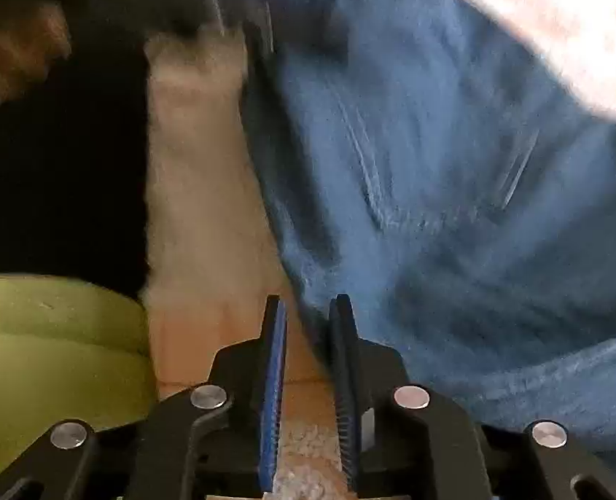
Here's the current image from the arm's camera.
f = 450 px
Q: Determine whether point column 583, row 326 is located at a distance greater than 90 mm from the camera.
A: yes
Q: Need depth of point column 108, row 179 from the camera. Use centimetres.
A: 22.7
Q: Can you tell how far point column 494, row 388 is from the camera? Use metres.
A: 0.124
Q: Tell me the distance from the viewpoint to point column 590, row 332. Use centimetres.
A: 13.1
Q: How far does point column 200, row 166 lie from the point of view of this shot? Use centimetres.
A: 21.4
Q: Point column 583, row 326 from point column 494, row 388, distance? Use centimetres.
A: 4.2
